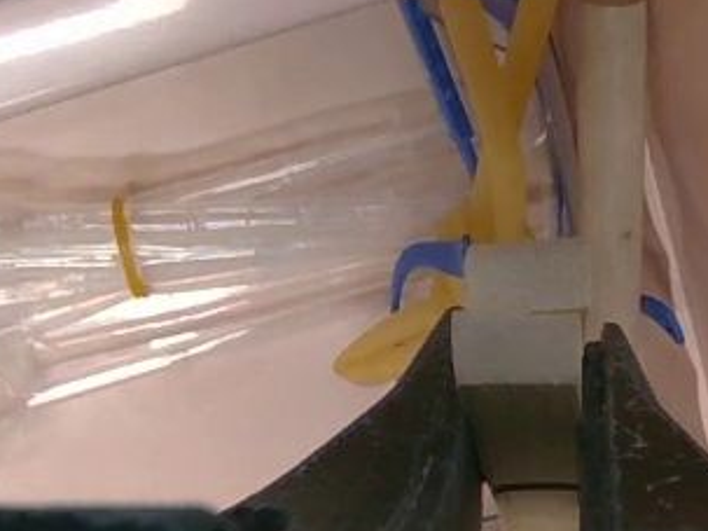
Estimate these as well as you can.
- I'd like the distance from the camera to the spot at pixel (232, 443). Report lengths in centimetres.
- Around 29.5 cm.
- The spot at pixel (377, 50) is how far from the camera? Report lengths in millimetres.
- Close to 254 mm.
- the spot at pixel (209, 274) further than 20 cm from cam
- yes
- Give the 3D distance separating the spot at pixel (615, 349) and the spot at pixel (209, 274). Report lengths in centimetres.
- Estimated: 16.4 cm.
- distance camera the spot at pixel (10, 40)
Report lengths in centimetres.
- The spot at pixel (10, 40) sits about 11.0 cm away.
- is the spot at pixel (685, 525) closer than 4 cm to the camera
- no
